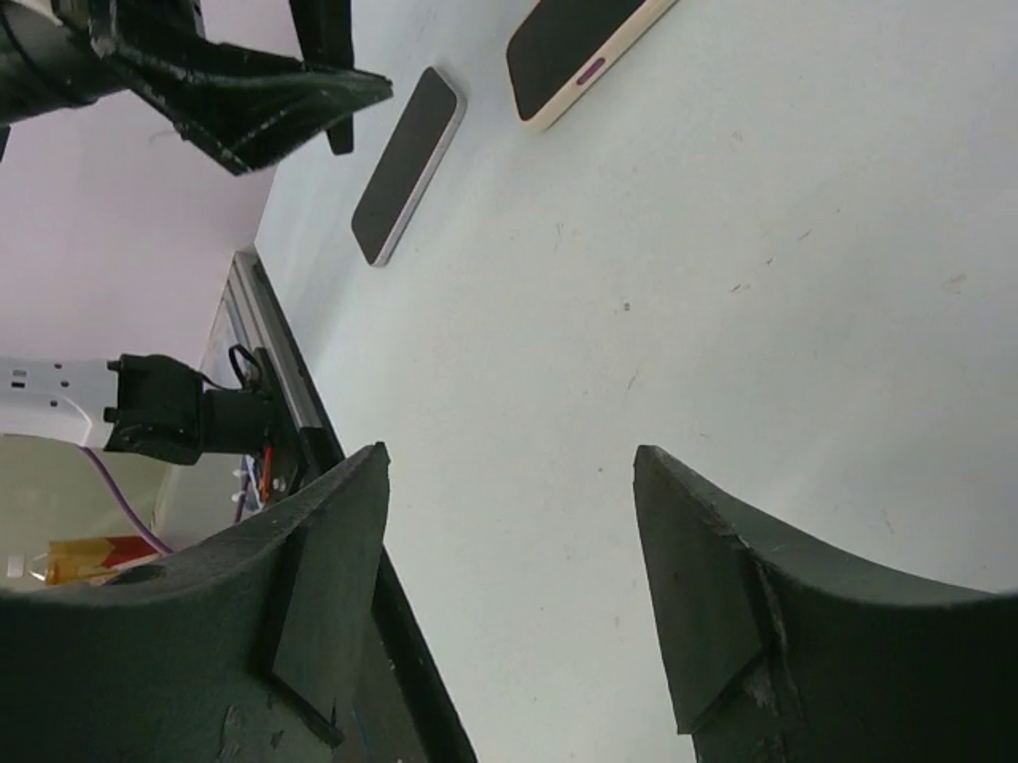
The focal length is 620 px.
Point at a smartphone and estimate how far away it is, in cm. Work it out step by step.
Location: (433, 115)
Edges: (363, 253), (449, 83)
Size in pixels = sqrt((449 - 363)^2 + (253 - 83)^2) = 191 px
True size: about 14.7 cm
Distance from the camera = focal length * true size / size in pixels = 620 * 14.7 / 191 = 47.7 cm
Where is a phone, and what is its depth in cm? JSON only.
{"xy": [570, 40], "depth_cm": 33.1}
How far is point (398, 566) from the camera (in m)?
0.431
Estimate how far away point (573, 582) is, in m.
0.303
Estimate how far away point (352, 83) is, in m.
0.278
